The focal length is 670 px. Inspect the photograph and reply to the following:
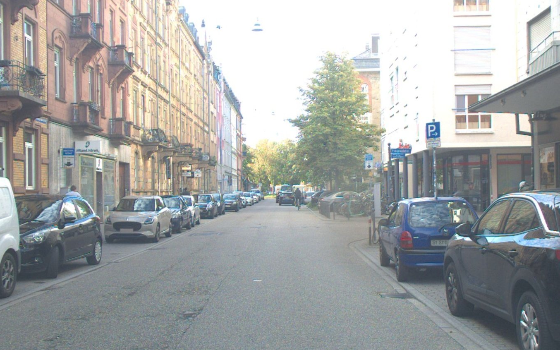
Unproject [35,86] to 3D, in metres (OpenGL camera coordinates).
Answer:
(-7.87, 2.71, -21.53)

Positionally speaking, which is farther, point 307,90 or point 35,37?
point 307,90

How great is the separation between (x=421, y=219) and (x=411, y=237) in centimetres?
105

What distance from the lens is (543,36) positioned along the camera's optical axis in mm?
18302

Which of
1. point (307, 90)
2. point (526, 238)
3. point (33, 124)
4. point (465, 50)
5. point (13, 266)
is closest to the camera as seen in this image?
point (526, 238)

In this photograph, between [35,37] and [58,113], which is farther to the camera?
[58,113]

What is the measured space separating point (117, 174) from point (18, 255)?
2496 centimetres

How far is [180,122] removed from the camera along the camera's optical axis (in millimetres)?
57363

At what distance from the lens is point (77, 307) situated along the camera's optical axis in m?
9.00

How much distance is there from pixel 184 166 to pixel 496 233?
51.1 meters

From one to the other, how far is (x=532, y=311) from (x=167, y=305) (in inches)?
198

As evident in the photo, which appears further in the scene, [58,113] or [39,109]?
[58,113]

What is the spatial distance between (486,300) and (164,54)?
4558cm

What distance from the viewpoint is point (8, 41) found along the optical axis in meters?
22.0

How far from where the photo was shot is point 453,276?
8667mm

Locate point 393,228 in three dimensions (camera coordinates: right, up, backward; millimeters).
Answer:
(2138, -972, -12626)

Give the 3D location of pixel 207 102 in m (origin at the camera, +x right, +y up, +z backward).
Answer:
(-8.50, 8.07, -78.47)

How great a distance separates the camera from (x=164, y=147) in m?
43.6

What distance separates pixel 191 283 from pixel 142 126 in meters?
31.9

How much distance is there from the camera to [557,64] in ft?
43.2

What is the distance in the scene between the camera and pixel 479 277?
7.52 metres

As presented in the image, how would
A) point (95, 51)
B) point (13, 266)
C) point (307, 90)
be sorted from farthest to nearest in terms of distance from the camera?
point (307, 90), point (95, 51), point (13, 266)

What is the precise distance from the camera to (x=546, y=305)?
5.69 metres
